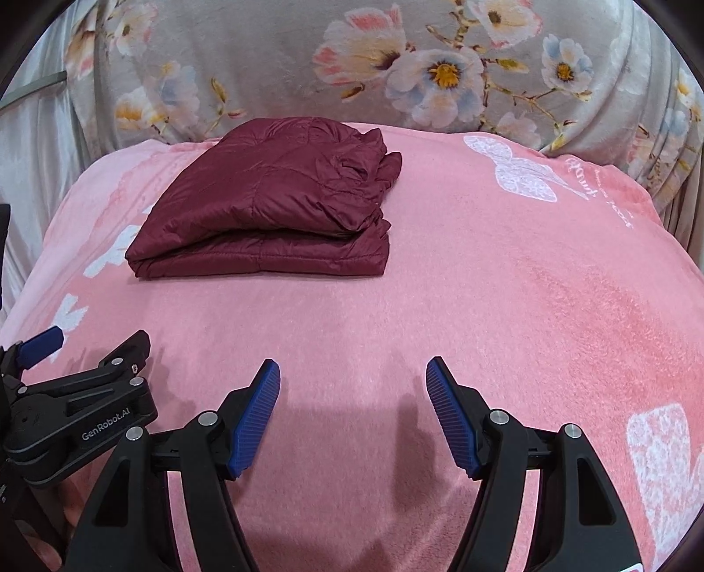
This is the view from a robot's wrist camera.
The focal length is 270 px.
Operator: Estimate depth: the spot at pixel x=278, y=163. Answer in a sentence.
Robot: Its depth is about 19 centimeters.
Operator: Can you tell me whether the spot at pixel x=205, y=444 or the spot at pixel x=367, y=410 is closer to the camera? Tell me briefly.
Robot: The spot at pixel x=205, y=444, by the look of it.
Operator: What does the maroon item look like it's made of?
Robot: It looks like a smooth, slightly shiny synthetic fabric with soft padding.
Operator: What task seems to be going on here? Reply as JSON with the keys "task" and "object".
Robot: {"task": "folding", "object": "maroon padded garment"}
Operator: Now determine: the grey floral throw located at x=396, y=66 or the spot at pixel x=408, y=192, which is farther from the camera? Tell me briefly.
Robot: The grey floral throw located at x=396, y=66, I'd say.
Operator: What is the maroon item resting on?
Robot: It is resting on a pink blanket-like cover with white patterns.
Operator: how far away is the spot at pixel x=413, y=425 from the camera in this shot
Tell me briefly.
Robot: 12 centimeters.
